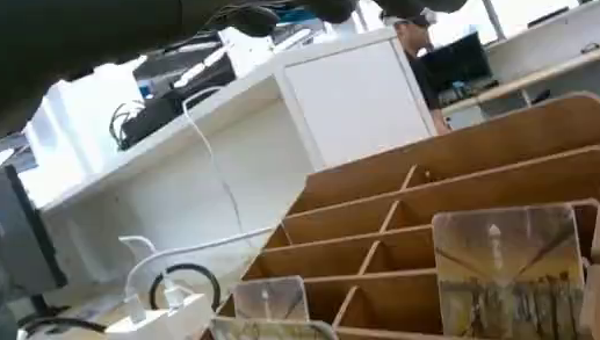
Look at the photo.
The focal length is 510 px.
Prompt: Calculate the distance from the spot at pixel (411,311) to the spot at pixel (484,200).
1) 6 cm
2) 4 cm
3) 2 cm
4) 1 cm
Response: 1

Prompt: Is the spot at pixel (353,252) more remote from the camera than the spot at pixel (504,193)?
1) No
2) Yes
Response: 2

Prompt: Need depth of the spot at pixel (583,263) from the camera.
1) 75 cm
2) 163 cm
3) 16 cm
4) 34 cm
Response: 3

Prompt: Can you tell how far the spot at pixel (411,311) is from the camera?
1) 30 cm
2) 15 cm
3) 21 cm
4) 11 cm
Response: 3

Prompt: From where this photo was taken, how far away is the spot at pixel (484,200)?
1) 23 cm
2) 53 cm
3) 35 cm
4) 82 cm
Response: 1

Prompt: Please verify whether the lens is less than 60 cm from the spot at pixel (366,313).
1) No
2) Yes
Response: 2

